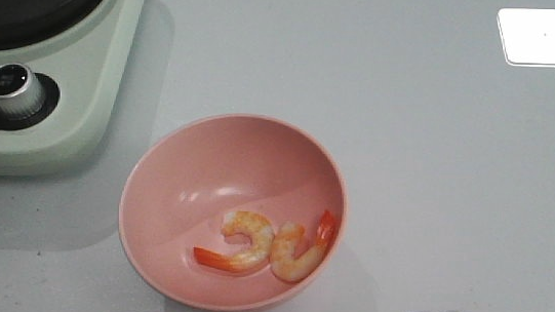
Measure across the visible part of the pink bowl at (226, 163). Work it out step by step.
Actual size ~ 13.2 cm
Opposite edges: (119, 213), (345, 213)
Size in pixels = 345 - 119 = 226 px
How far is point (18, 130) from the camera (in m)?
0.328
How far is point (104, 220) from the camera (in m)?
0.364
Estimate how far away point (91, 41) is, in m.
0.369
